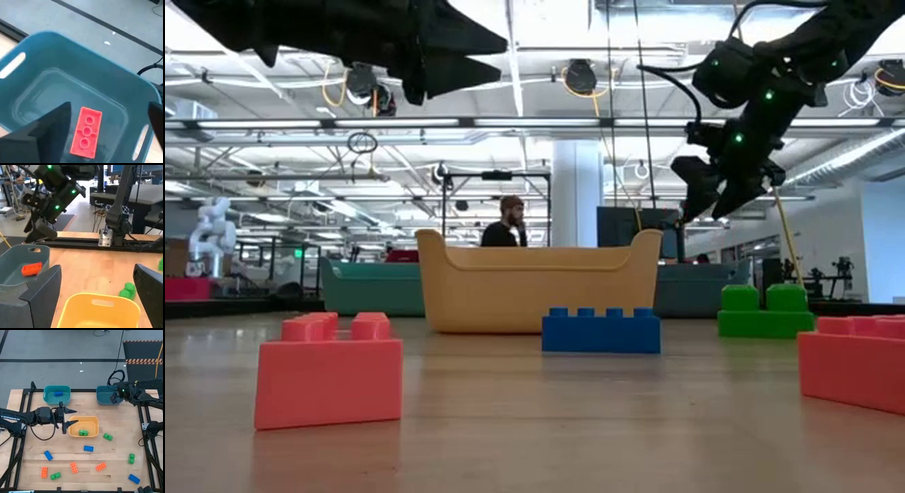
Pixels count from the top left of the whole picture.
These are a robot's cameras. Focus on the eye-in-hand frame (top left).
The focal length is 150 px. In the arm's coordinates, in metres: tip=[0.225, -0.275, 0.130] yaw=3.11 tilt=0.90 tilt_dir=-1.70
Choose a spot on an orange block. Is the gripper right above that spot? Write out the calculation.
Orange block: at (85, 131)
Where the gripper would land: (94, 133)
Gap right in the image ≈ -0.011 m
Gap up in the image ≈ 0.003 m
Image right, in the arm's axes = (cos(yaw), sin(yaw)) = (cos(3.11), sin(3.11)) = (-1.000, 0.032)
Image up, in the arm's axes = (-sin(yaw), cos(yaw)) = (-0.032, -1.000)
Move = gap right * image right + gap up * image up = -0.011 * (-1.000, 0.032) + 0.003 * (-0.032, -1.000) = (0.011, -0.003) m
Goal = tip + move = (0.225, -0.275) + (0.011, -0.003) = (0.236, -0.278) m
Distance to move = sqrt(0.011^2 + (-0.003)^2) = 0.011 m
Lined up (within 0.02 m)? 0.011 < 0.02, so yes
